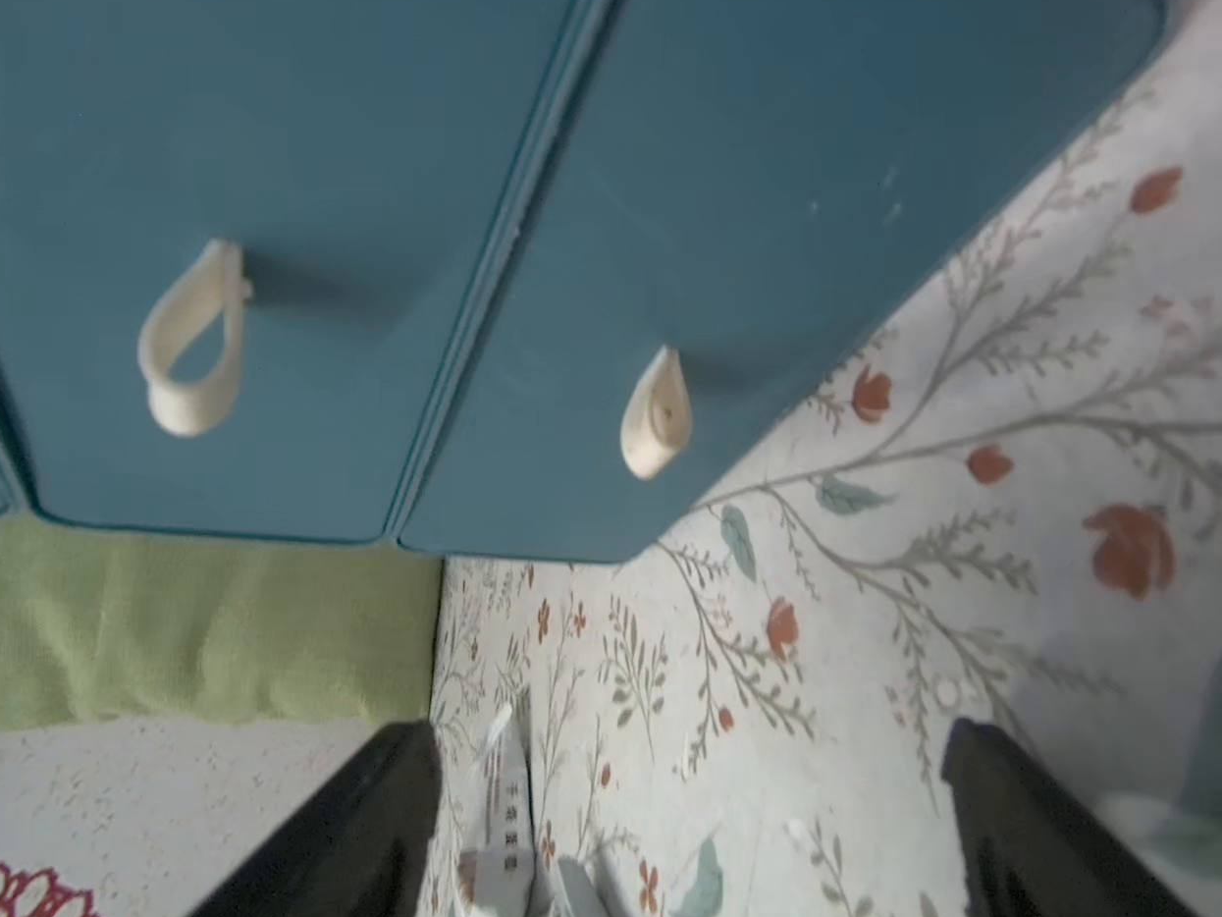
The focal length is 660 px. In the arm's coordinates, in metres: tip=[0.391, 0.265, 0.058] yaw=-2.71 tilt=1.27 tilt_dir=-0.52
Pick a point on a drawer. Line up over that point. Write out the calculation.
Drawer: pixel (195, 27)
Where the gripper would land: (918, 761)
Gap right in the image: about 0.023 m (measured in the arm's xy plane; from this camera angle, the point appears left of the landing spot)
Gap up in the image: about 0.071 m
Image right, in the arm's axes = (cos(yaw), sin(yaw)) = (cos(-2.71), sin(-2.71)) = (-0.908, -0.418)
Image up, in the arm's axes = (-sin(yaw), cos(yaw)) = (0.418, -0.908)
Move = gap right * image right + gap up * image up = 0.023 * (-0.908, -0.418) + 0.071 * (0.418, -0.908) = (0.009, -0.074) m
Goal = tip + move = (0.391, 0.265) + (0.009, -0.074) = (0.400, 0.191) m
Length of the move = sqrt(0.009^2 + (-0.074)^2) = 0.075 m
Lined up to begin with (within 0.02 m)? 0.075 >= 0.02, so no
